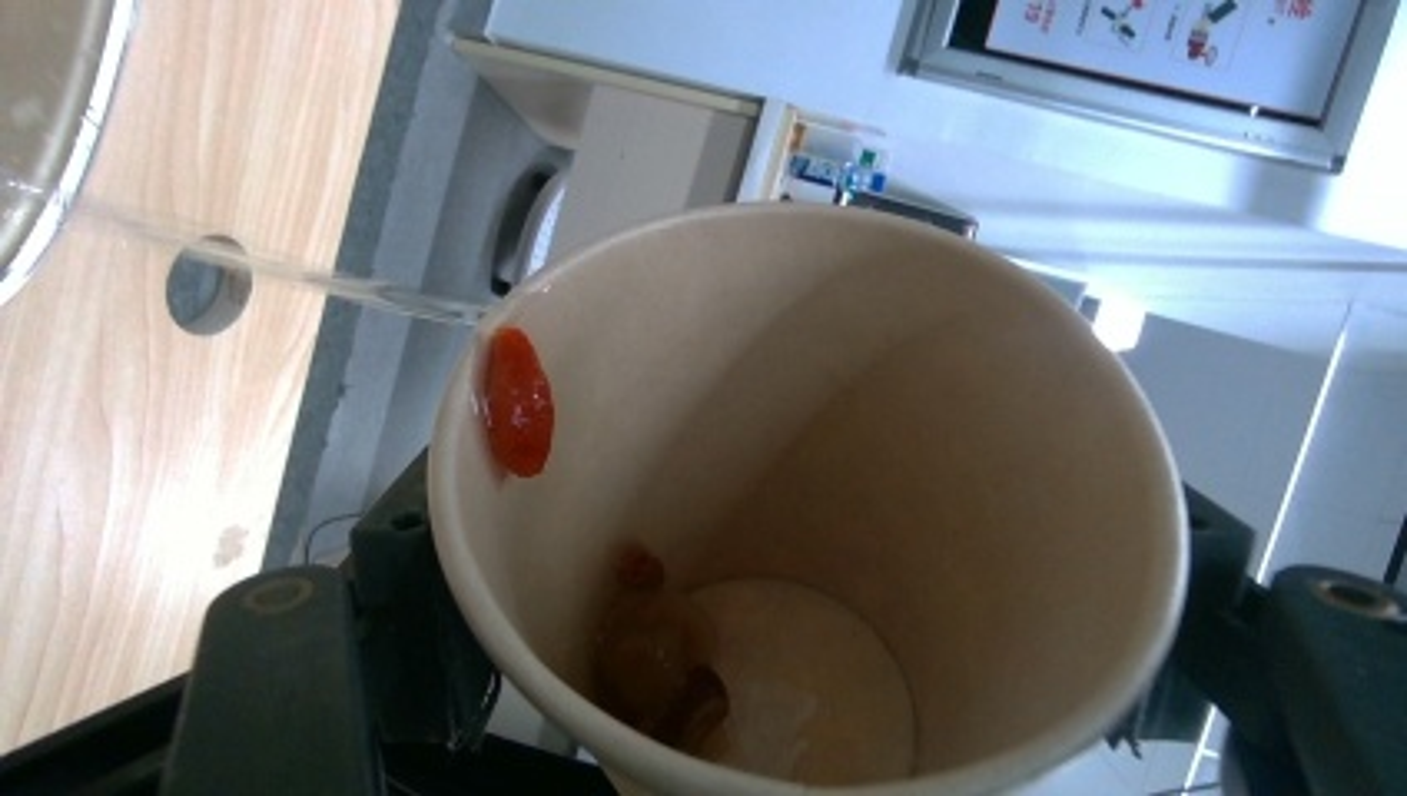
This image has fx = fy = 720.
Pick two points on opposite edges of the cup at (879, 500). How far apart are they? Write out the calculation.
True size ≈ 7.0 cm
Edges: (433, 500), (1179, 500)
Apparent size = 1179 - 433 = 746 px
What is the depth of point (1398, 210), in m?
1.311
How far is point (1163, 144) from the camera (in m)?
1.350
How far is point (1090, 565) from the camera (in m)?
0.077
